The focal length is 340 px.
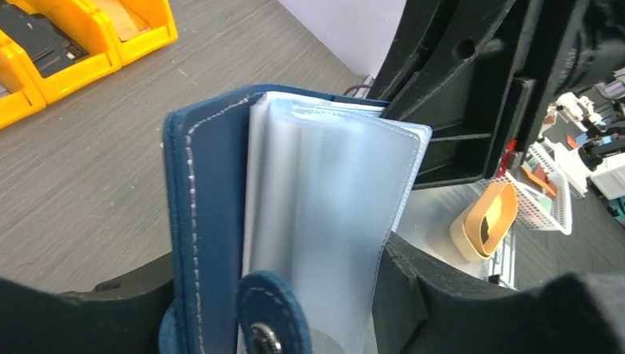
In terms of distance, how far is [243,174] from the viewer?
3.89 inches

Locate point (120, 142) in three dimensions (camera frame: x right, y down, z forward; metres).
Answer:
(-0.272, -0.048, 0.479)

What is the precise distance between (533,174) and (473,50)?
992 millimetres

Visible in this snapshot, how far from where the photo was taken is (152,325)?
0.214 ft

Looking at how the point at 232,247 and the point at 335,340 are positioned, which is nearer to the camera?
the point at 232,247

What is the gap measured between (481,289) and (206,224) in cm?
5.9

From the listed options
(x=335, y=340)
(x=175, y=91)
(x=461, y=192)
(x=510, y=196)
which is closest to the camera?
(x=335, y=340)

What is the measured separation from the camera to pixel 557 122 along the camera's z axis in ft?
4.094

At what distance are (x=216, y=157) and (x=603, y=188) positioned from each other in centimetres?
506.9

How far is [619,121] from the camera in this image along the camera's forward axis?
1135 millimetres

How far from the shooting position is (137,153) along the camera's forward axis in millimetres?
486

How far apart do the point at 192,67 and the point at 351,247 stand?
588 mm

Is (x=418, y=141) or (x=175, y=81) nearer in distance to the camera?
(x=418, y=141)

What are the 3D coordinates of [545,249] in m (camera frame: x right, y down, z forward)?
(1.913, 0.596, 2.827)

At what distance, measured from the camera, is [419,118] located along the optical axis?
150mm

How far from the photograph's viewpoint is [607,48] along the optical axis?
0.598 ft

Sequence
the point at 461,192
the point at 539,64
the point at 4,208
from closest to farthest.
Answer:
the point at 539,64, the point at 4,208, the point at 461,192

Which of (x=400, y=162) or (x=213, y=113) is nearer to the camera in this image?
(x=213, y=113)

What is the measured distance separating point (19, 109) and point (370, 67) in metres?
0.721

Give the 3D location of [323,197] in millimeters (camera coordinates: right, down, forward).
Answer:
(3, 6, 108)

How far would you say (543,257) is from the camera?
2.755 m

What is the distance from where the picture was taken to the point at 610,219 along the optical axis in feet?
13.003

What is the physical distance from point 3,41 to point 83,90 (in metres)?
0.110
